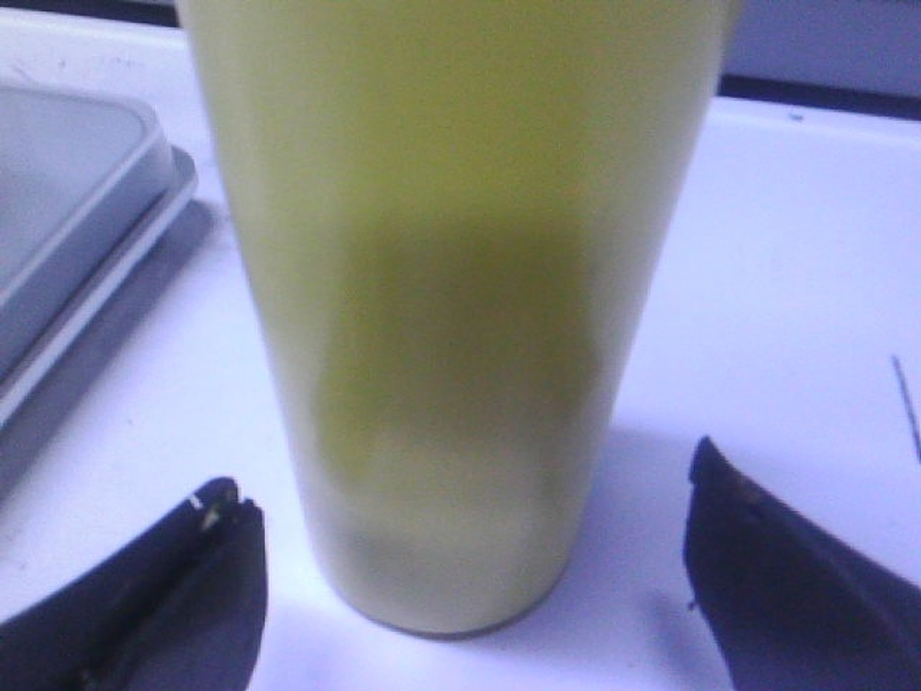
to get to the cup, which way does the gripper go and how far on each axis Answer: 0.3 cm to the left, 6.1 cm up, 2.7 cm back.
